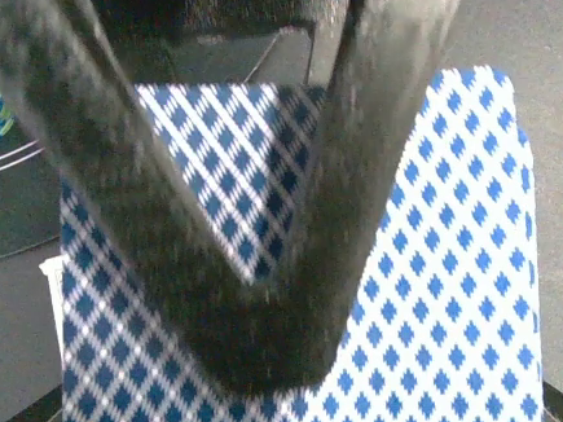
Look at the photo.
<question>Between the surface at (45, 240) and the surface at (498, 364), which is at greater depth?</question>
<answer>surface at (45, 240)</answer>
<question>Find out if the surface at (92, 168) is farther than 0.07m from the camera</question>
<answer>No.</answer>
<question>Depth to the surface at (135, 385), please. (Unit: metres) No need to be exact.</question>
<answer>0.06</answer>
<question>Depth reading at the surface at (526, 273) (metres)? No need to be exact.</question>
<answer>0.06</answer>
